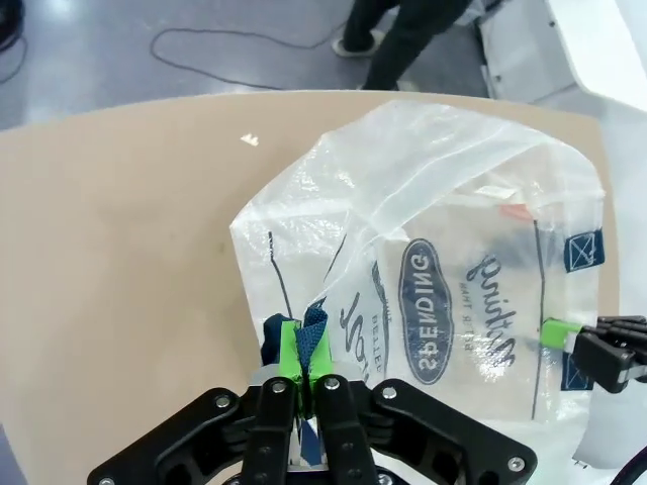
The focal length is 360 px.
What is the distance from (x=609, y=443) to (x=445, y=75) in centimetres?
176.7

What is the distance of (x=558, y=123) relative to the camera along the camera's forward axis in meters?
0.586

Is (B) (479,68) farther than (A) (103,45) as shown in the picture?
Yes

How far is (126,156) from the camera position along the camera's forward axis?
14.84 inches

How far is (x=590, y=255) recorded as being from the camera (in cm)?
20.5

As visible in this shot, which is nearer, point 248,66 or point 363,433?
point 363,433

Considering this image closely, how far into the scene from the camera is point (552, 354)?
0.234 meters

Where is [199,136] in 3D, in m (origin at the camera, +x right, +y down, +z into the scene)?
(-0.158, -0.149, 0.404)

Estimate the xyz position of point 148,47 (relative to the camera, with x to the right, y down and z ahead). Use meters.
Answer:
(-0.764, -0.887, 1.212)

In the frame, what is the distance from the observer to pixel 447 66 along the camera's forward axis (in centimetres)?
155.7

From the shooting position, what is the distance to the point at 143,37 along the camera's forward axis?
1204 mm

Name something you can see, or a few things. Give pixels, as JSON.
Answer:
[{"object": "oval dark logo", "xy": [425, 308]}]

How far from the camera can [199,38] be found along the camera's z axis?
1.277 meters

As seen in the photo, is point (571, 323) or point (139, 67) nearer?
point (571, 323)

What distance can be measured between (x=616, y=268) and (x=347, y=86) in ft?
4.145

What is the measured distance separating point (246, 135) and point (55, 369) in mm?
379

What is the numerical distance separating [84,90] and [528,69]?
6.253 feet

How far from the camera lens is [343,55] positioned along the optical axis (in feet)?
4.803
